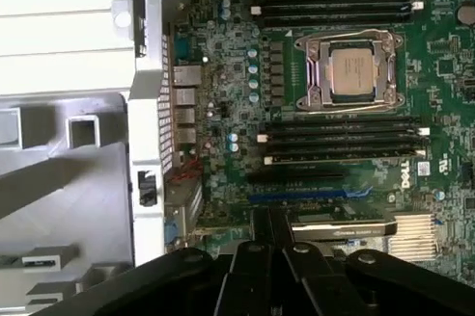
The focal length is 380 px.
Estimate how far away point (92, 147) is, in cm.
37.3
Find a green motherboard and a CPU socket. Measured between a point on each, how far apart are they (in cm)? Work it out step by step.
Green motherboard: at (407, 162), depth: about 35.9 cm
CPU socket: at (351, 65), depth: about 35.0 cm
Offset across the image: about 10.7 cm
Depth offset = 35.9 - 35.0 = 0.9 cm
Straight-line distance = sqrt(offset across the image^2 + depth offset^2) = sqrt(10.7^2 + 0.9^2) = 10.7 cm
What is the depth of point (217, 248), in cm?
36.1
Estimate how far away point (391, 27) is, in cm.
35.6
